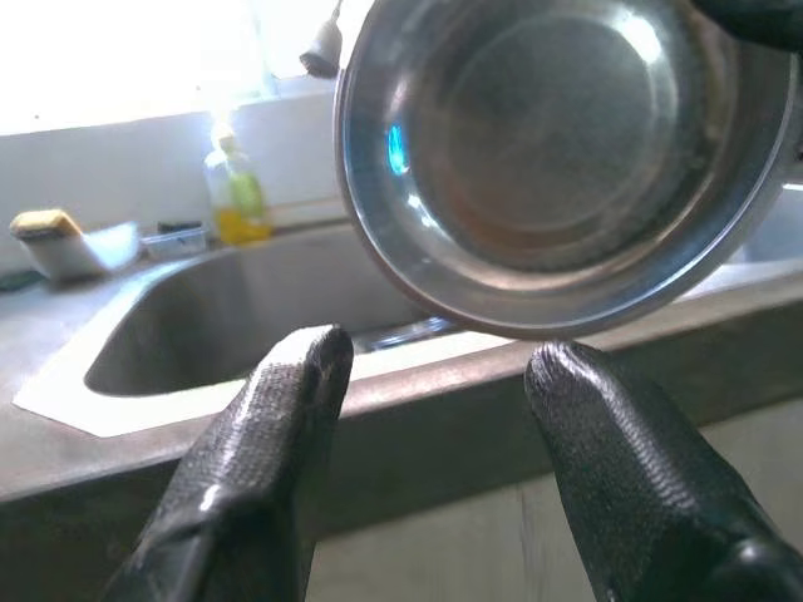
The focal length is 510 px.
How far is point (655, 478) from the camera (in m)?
0.061
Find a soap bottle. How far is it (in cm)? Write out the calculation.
Position in the image: (235, 191)
Endpoints: (216, 124), (248, 242)
Span in the image = √((248 - 216)² + (242 - 124)²) = 122 px
Physical span ≈ 16.4 cm
Distance from the camera = focal length · physical span / span in the image = 510 · 16.4 / 122 = 68.6 cm
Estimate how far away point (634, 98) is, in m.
0.196
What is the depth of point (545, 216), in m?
0.214
